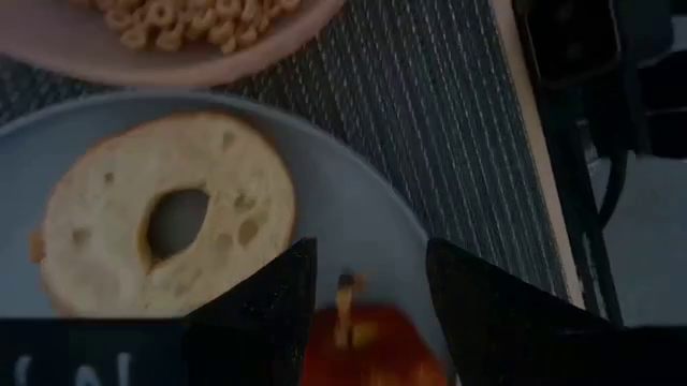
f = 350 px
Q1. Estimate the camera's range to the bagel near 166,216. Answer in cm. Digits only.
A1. 15.5

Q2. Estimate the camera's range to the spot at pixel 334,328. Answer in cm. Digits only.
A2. 16.0

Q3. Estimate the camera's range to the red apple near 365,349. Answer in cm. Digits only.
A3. 14.8

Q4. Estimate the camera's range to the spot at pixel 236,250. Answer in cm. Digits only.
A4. 15.1

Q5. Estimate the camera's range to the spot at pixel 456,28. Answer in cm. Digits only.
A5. 18.0

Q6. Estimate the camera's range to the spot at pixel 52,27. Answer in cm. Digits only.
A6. 12.3

